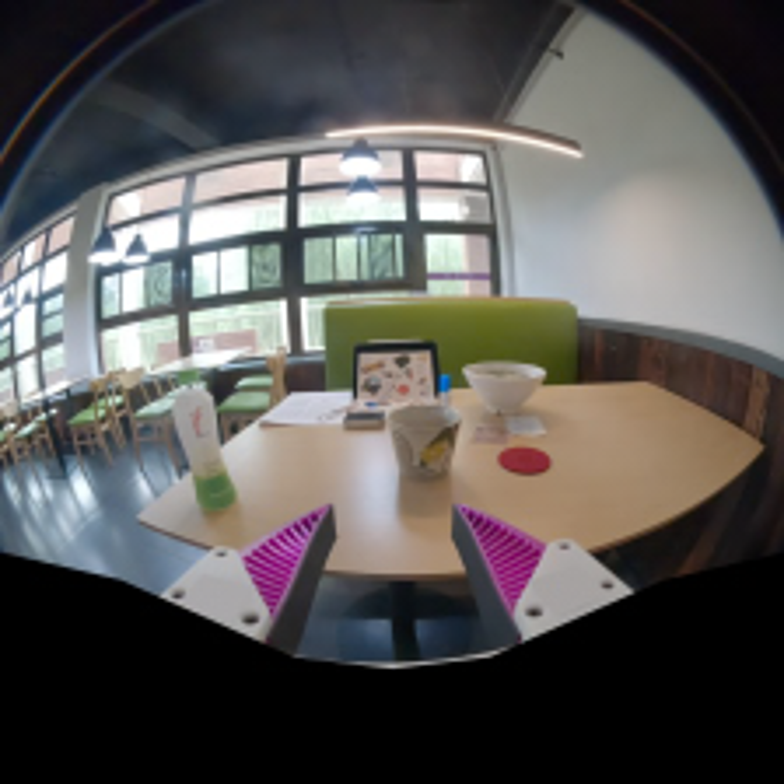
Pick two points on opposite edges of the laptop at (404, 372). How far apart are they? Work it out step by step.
Actual size ~ 22.7 cm
Edge pixels: (355, 372), (435, 372)
Size in the image = 435 - 355 = 80 px
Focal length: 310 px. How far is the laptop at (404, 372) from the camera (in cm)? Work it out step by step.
Depth = focal length * actual size / size in the image = 310 * 22.7 / 80 = 88.0 cm
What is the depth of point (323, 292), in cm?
304.0
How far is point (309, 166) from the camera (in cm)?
265.0
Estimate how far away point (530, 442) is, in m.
0.49
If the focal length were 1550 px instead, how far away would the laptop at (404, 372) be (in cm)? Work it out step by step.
Depth = focal length * actual size / size in the image = 1550 * 22.7 / 80 = 439.8 cm
